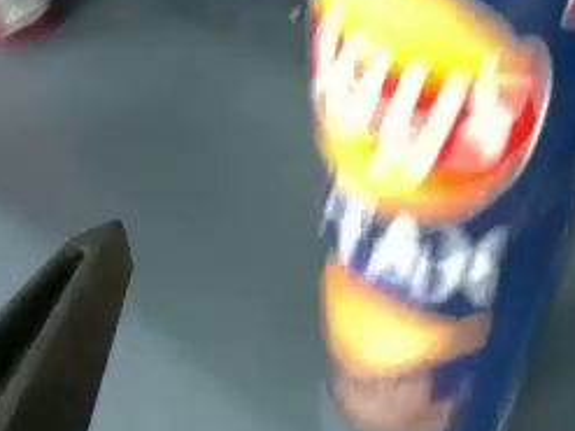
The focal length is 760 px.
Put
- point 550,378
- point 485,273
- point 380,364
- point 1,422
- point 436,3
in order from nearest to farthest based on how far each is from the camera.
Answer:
point 1,422 < point 436,3 < point 485,273 < point 380,364 < point 550,378

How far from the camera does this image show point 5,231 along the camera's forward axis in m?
0.336

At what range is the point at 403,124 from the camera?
0.425 feet

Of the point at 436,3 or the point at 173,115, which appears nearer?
the point at 436,3

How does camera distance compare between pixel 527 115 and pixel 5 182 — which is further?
pixel 5 182

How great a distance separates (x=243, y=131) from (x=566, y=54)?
270 mm

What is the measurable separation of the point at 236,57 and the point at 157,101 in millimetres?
53

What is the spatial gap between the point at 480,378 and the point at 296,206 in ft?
0.542

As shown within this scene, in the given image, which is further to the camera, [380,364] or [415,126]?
[380,364]

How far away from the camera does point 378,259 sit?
160 millimetres

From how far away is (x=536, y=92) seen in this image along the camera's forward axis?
0.393 ft

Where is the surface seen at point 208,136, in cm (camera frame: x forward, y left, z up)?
(37.5, 3.7, 3.7)

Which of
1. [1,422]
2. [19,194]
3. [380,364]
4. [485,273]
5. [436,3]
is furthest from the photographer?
[19,194]

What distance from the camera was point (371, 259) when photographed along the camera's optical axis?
16.1 centimetres

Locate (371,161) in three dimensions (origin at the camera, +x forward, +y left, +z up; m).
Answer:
(0.139, -0.016, 0.009)

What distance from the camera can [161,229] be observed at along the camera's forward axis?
336mm

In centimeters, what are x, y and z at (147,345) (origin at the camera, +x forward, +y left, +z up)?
(29.5, 5.2, -5.0)

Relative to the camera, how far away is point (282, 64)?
0.412 m

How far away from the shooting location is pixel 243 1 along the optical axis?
1.367 feet

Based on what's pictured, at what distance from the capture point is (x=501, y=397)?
8.09 inches

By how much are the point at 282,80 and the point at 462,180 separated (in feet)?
0.916

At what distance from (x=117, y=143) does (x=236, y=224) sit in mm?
78
